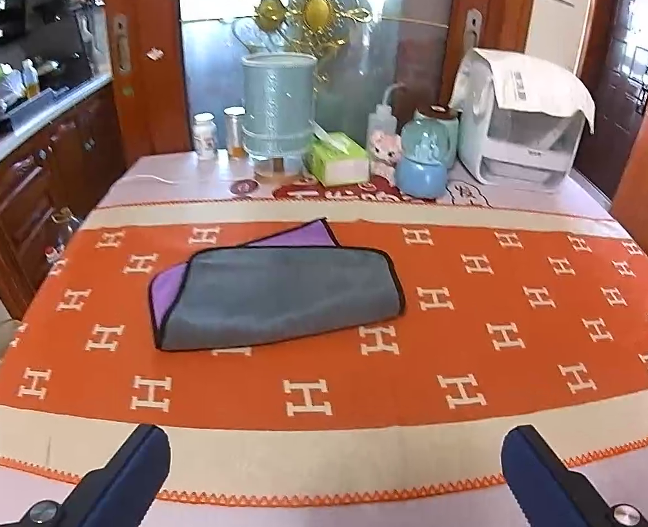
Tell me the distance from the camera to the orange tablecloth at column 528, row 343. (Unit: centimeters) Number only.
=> 47.0
